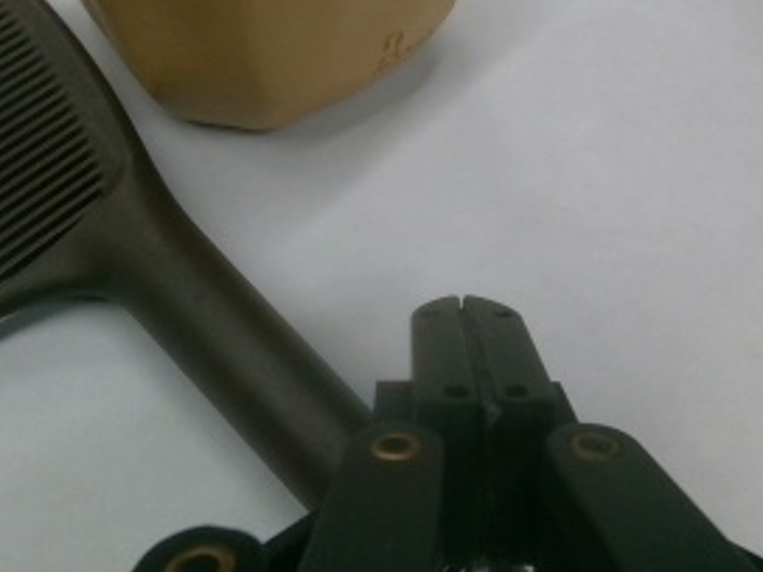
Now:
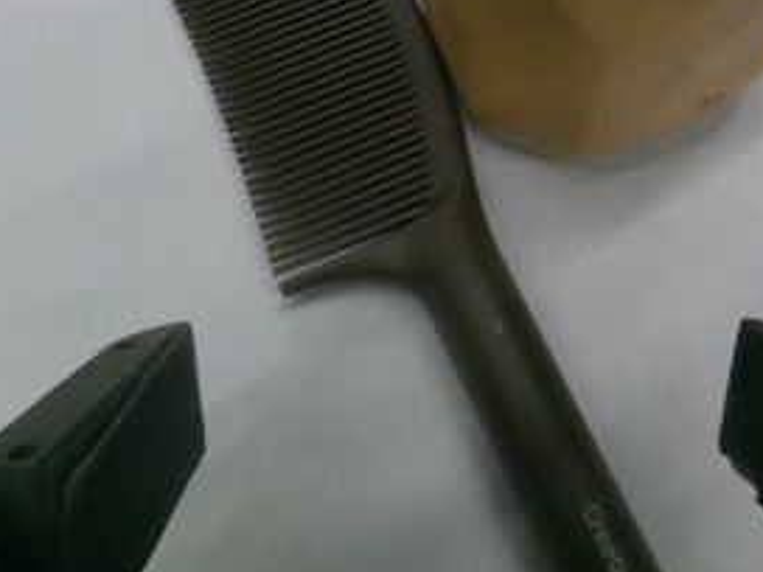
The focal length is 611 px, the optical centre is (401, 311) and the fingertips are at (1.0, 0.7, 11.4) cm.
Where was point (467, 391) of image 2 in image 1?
[194, 381]
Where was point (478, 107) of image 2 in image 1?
[147, 80]
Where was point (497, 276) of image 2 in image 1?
[197, 248]
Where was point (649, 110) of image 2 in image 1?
[324, 48]
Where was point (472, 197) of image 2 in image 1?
[150, 175]
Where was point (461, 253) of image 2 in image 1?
[145, 235]
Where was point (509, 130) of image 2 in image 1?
[191, 103]
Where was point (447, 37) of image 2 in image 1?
[98, 9]
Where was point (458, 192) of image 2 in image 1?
[130, 170]
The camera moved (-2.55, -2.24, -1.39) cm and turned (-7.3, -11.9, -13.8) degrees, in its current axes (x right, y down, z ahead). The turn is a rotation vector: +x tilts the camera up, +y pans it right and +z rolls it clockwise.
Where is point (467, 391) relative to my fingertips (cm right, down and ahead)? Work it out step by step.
Same point in image 1: (194, 381)
Lens distortion: small
Without the rotation = (194, 381) rotated by (7.3, 11.9, 13.8) degrees = (326, 268)
Disparity in x = 326 - 467 = -141 px
Pixels from centre = 326 - 401 = -75 px
Depth = (focal length * move right - pixels from centre * move ahead) / disparity = (611 * (-2.55) - (-75) * (-1.39)) / (-141) = (-1558.05 - 104.25) / (-141) = -1662.3 / (-141) = 11.8 cm
Right of the camera = (x - centre x) * depth / focal length = (467 - 401) * 11.8 / 611 = 1.3 cm
Down from the camera = (y - centre y) * depth / focal length = (391 - 311) * 11.8 / 611 = 1.5 cm
Offset = (right, down, depth) - fingertips = (1.3, 1.5, 11.8) - (1.0, 0.7, 11.4) = (0.3, 0.8, 0.4) cm
Is that point where the fingertips would close? yes
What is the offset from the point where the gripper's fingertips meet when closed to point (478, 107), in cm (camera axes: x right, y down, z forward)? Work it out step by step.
Same point in image 1: (147, 80)
Lens distortion: small
Without the rotation = (147, 80) rotated by (7.3, 11.9, 13.8) degrees = (345, -39)
Disparity in y = -39 - 107 = -146 px
Pixels from centre = -39 - 311 = -350 px
Depth = (focal length * move down - pixels from centre * move ahead) / disparity = (611 * (-2.24) - (-350) * (-1.39)) / (-146) = (-1368.64 - 486.5) / (-146) = -1855.14 / (-146) = 12.7 cm
Right of the camera = (x - centre x) * depth / focal length = (478 - 401) * 12.7 / 611 = 1.6 cm
Down from the camera = (y - centre y) * depth / focal length = (107 - 311) * 12.7 / 611 = -4.2 cm
Offset = (right, down, depth) - fingertips = (1.6, -4.2, 12.7) - (1.0, 0.7, 11.4) = (0.6, -4.9, 1.3) cm
Is that point where the fingertips would close? no
